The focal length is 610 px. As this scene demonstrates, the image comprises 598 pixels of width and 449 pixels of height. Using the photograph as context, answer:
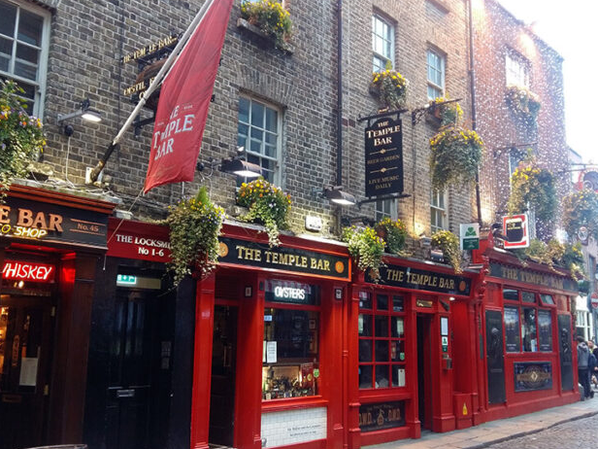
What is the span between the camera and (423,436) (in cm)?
1342

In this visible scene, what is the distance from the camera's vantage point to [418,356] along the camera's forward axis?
14.6 metres

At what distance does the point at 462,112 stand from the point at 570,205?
23.4ft

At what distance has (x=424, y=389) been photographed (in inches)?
567

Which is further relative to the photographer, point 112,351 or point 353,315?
point 353,315

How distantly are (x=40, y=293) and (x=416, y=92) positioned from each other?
10.3 m

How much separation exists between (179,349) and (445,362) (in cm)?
761

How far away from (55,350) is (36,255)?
1328 millimetres

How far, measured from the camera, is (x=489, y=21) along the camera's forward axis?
18.8 m

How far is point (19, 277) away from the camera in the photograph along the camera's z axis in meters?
8.02

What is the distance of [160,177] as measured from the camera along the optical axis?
724 cm

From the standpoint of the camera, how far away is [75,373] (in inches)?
298

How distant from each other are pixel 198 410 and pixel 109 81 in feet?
16.1

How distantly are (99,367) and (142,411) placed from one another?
4.04 ft

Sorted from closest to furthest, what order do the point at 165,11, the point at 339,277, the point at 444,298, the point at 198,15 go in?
the point at 198,15 → the point at 165,11 → the point at 339,277 → the point at 444,298

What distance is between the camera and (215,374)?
10.4 meters

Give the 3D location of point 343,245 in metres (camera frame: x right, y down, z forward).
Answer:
(0.82, 0.39, 11.46)

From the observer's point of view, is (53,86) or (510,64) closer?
(53,86)

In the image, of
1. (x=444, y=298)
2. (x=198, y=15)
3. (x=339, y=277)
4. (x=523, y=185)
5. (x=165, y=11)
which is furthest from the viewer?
(x=523, y=185)

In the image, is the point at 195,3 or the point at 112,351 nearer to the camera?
the point at 112,351

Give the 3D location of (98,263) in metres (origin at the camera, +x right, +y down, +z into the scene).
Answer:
(-2.65, 0.52, 7.99)

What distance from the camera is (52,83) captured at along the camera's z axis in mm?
7906

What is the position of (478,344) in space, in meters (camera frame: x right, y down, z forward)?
(4.46, 2.99, 15.52)
